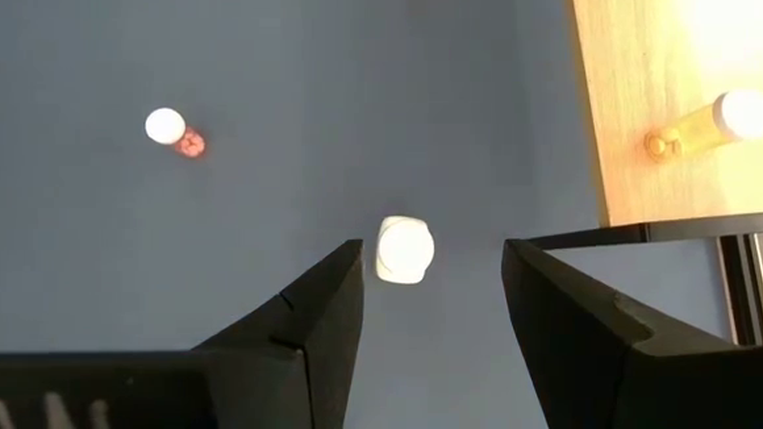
### Before I do anything, I need to know how wide the white cap at (x=165, y=125) is. Use centimetres.
approx. 2.8 centimetres

### what is distance of the white cap at (x=165, y=125) to the camera
Use centimetres.
approx. 31.9 centimetres

